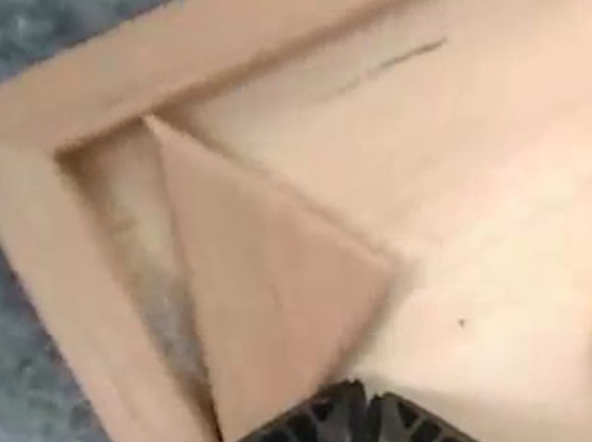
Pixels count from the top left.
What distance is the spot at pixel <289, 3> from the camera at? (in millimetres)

Approximately 110 mm

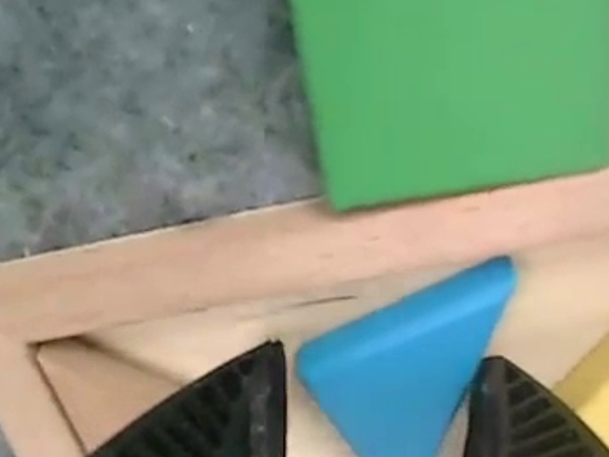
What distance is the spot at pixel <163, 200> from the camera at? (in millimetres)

Approximately 114 mm

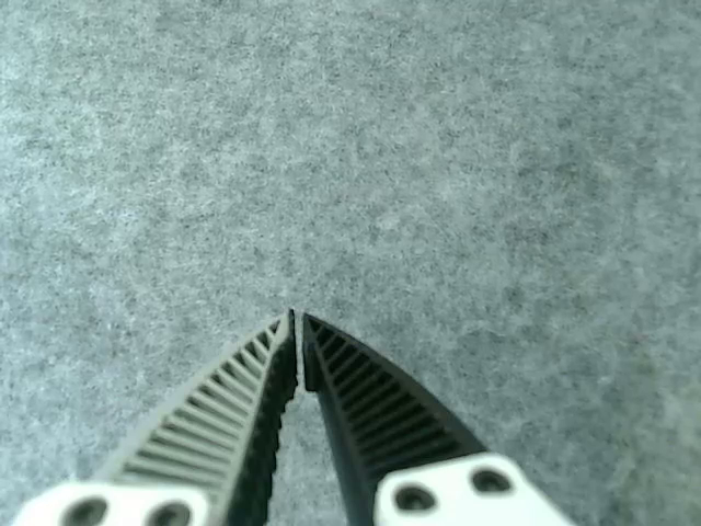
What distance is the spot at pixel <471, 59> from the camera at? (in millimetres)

Approximately 174 mm

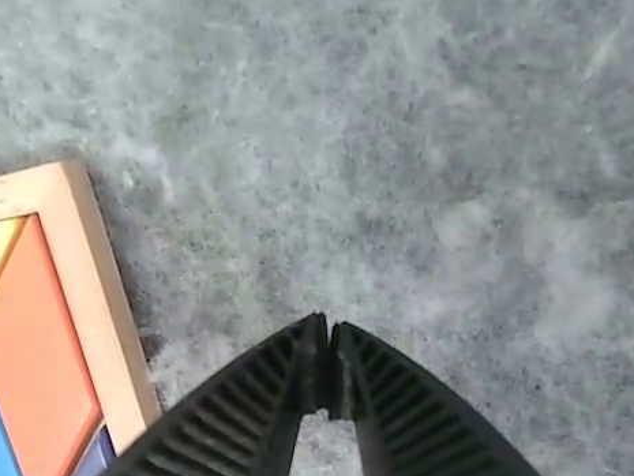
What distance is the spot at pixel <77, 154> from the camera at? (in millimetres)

Approximately 151 mm

